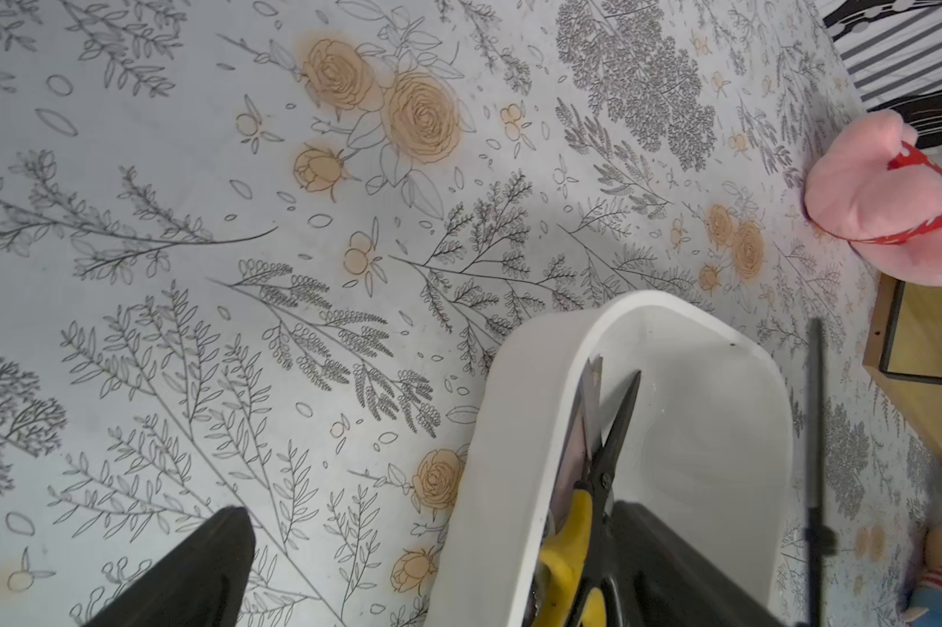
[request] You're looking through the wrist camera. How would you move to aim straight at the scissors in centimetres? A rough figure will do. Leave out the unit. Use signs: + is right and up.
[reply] [6, -9]
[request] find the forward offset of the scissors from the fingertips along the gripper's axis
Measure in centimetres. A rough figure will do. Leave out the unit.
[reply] 4
